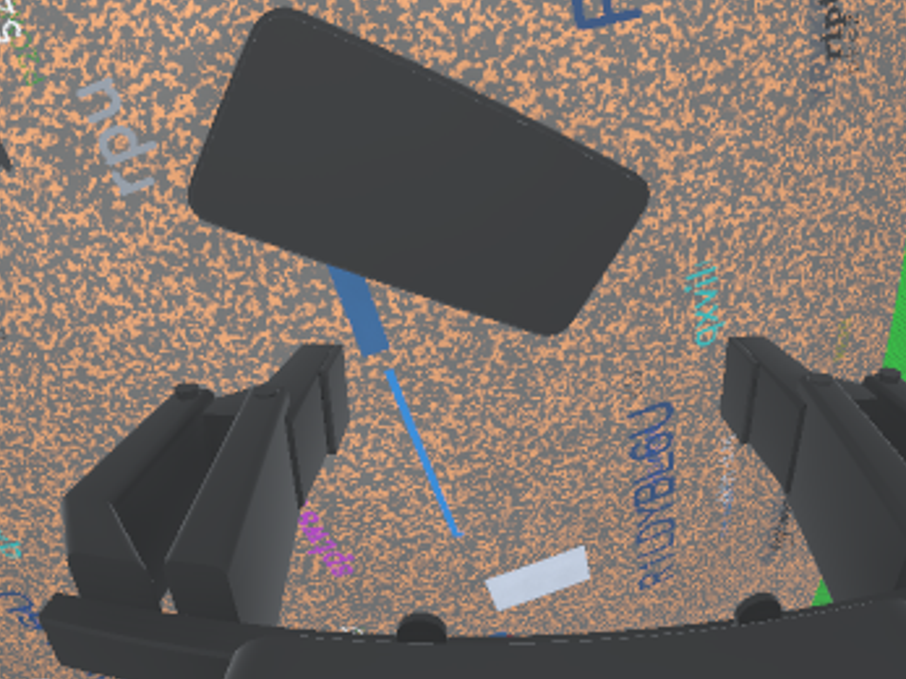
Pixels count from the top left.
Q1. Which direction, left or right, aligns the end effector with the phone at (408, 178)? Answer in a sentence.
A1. To bring the tool in line with the phone at (408, 178), nudge it left.

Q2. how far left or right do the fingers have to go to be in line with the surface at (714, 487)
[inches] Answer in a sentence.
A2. Compared with the fingertips, the surface at (714, 487) sits off to the side by 4.9 inches right.

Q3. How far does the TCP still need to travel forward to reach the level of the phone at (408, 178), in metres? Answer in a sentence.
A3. Looking down the gripper's axis, the fingertips are behind the phone at (408, 178) by 0.089 metres.

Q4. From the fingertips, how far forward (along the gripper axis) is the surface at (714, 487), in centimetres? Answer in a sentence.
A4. The remaining forward travel before the fingers are even with the surface at (714, 487) is 20.0 centimetres.

